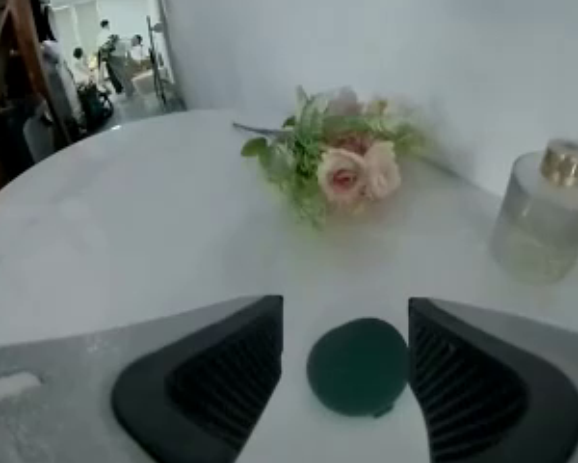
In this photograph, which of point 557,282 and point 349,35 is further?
point 349,35

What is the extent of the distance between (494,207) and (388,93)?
0.569 feet

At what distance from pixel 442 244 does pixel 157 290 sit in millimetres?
238

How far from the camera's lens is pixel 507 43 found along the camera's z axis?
0.482ft

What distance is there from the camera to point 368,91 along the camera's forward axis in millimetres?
320

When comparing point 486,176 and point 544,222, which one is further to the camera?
point 486,176

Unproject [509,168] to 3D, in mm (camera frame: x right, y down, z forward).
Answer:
(191, -46, 203)

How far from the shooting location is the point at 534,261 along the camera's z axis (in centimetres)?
15.9

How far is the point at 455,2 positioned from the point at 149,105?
13.690 feet

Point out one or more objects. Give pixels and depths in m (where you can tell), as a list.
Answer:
- bottle (551, 211): 0.133 m
- makeup (359, 367)

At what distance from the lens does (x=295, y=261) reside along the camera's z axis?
24.0cm

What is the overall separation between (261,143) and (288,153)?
6.4cm

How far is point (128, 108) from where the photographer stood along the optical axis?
350.0 centimetres

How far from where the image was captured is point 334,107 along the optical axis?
0.246 metres

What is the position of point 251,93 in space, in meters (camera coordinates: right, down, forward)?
(-0.115, -0.379, 0.751)

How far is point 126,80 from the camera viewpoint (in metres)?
3.737

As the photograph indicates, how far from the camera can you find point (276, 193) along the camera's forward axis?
0.309 metres

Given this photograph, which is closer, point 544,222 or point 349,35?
point 544,222
